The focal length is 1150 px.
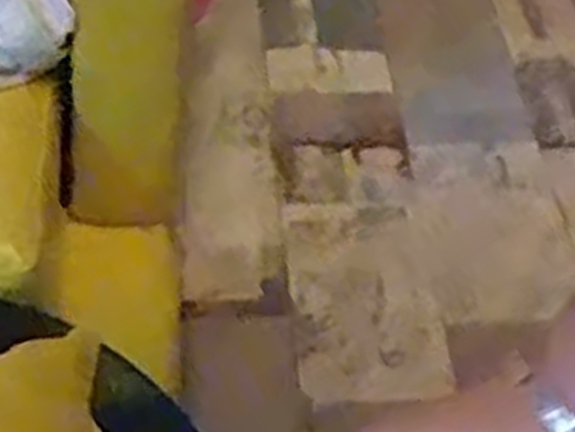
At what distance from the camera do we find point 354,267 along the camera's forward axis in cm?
133.2

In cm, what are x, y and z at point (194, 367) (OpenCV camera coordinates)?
(-9.6, 15.4, 117.6)

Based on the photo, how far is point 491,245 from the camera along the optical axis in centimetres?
136.3

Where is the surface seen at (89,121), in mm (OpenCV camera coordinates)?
(-162, -78, 929)

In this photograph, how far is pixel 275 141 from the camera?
143.1 cm

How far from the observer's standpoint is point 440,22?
1632 millimetres

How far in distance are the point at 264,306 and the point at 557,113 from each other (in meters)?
0.496

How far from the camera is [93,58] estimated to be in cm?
88.5

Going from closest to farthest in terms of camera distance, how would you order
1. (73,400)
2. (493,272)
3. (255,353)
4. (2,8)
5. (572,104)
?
(73,400) → (2,8) → (255,353) → (493,272) → (572,104)

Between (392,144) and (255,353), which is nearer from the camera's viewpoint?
(255,353)

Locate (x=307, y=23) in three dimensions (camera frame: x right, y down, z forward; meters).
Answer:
(0.027, -0.276, 1.664)

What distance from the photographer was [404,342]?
1264mm

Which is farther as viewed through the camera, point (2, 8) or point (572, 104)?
point (572, 104)

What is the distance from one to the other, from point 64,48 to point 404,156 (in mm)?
665

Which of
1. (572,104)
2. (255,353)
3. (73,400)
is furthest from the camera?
(572,104)

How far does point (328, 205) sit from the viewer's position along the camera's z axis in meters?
1.368

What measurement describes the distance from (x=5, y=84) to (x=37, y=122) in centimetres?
5.2

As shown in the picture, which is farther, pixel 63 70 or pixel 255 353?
pixel 255 353

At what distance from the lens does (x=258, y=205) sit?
1.360m

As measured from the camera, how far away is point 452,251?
1356 mm

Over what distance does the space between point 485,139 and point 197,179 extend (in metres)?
0.361

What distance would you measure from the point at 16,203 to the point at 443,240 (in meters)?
0.593

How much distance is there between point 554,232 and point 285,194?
0.307 meters
